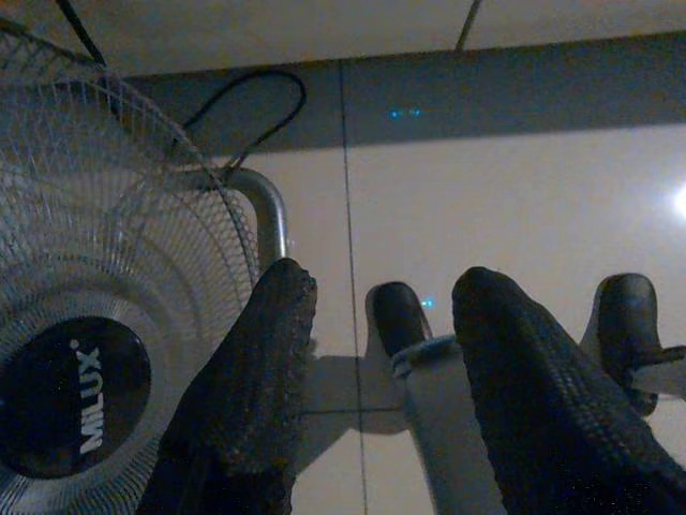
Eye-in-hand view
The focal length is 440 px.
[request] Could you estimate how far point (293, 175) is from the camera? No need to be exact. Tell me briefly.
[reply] 63 centimetres from the camera.
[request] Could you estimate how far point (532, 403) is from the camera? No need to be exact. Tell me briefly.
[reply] 6 centimetres from the camera.
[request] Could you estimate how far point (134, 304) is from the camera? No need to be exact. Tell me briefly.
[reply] 32 centimetres from the camera.
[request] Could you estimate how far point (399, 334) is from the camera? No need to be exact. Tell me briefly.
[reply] 60 centimetres from the camera.
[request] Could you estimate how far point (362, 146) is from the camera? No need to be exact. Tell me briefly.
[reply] 63 centimetres from the camera.
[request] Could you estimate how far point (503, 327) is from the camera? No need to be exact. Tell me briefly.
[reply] 8 centimetres from the camera.
